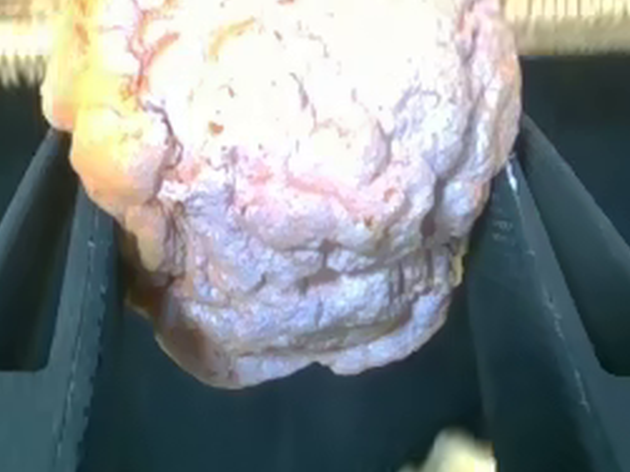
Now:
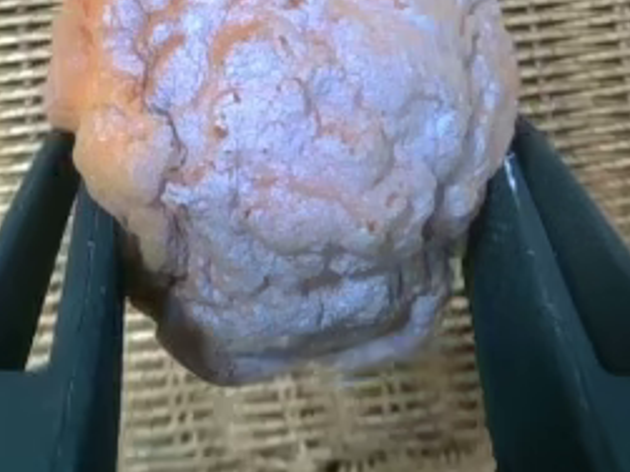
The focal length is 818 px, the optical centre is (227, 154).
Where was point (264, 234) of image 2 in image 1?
moved
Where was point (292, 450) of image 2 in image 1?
hidden
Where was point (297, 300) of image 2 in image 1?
moved
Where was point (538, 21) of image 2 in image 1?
out of view
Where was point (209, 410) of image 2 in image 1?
out of view
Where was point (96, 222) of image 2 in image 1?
on the gripper
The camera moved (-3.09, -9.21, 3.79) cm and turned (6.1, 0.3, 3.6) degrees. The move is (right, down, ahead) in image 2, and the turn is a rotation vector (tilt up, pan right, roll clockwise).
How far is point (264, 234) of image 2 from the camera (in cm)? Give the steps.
Match in image 1: it moved, so can't triangulate
Estimated depth ≈ 8.5 cm
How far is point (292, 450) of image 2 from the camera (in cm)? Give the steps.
Match in image 1: hidden, so can't triangulate
Estimated depth ≈ 22.0 cm
